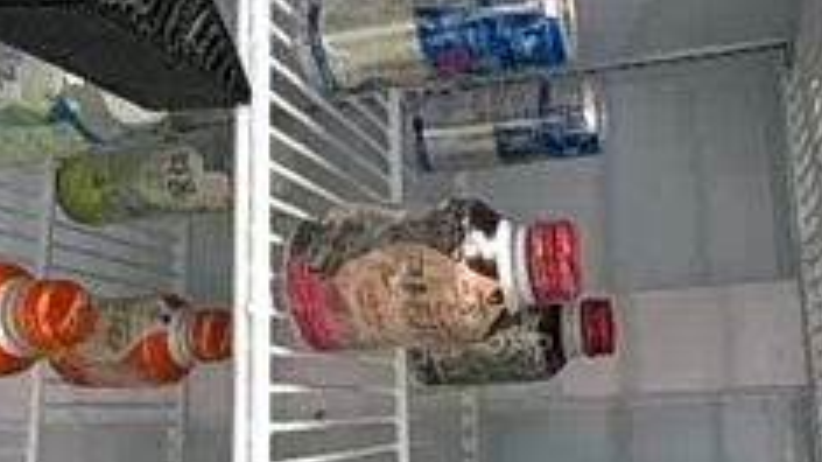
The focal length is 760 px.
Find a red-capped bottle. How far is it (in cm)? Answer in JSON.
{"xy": [550, 337], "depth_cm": 47.0}
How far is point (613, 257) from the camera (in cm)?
64.8
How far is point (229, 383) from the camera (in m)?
0.700
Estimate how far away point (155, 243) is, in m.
0.693
